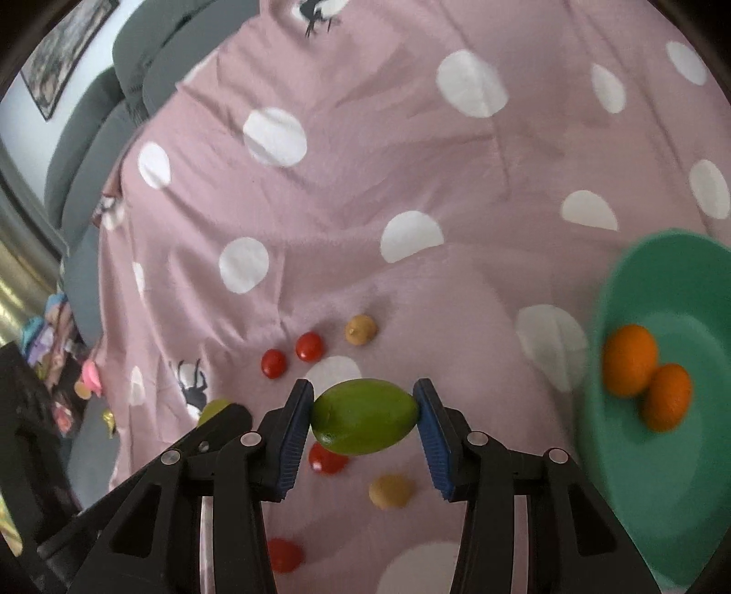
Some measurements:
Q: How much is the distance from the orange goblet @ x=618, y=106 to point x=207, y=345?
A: Orange goblet not visible
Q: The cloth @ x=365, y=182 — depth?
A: 26.2 cm
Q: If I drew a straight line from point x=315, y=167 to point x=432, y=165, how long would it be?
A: 11.6 cm
